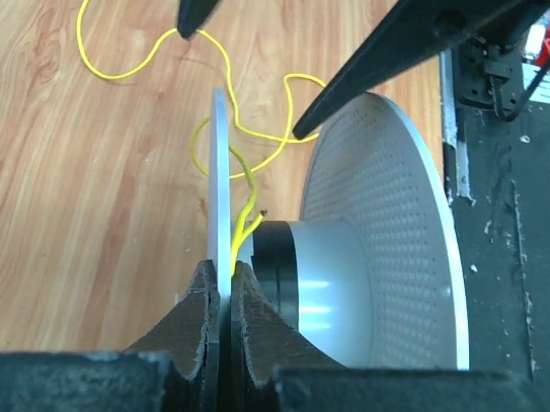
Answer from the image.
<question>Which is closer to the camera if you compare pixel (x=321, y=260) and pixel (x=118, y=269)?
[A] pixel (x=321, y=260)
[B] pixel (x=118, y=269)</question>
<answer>[A] pixel (x=321, y=260)</answer>
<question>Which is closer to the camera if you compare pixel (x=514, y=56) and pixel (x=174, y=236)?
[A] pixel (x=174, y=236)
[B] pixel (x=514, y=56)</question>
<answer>[A] pixel (x=174, y=236)</answer>
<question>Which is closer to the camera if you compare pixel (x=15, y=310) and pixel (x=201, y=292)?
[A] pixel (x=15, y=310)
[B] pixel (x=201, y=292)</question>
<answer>[B] pixel (x=201, y=292)</answer>
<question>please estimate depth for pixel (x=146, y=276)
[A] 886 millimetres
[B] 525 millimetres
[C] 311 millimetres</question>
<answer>[C] 311 millimetres</answer>
